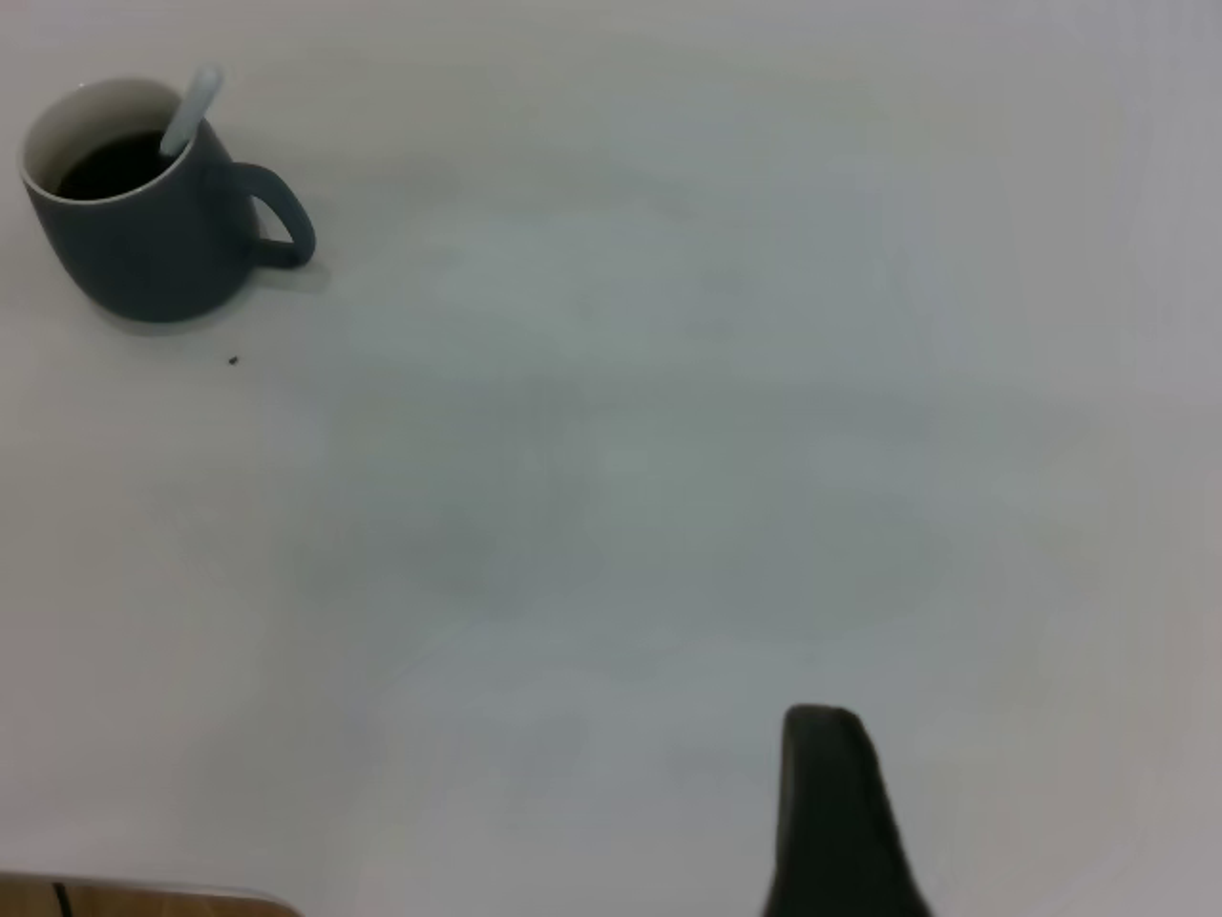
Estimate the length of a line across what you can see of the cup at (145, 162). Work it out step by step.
Actual span ~ 11.8 cm
Opposite edges: (104, 80), (216, 304)
Span in pixels = sqrt((216 - 104)**2 + (304 - 80)**2) = 250 px
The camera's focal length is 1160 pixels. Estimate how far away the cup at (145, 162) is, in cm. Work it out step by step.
Distance = focal length * actual span / span in pixels = 1160 * 11.8 / 250 = 54.8 cm
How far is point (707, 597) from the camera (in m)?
0.504
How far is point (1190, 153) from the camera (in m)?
0.635
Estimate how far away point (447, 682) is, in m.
0.485
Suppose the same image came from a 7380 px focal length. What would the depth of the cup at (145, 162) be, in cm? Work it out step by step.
Distance = focal length * actual span / span in pixels = 7380 * 11.8 / 250 = 348.3 cm
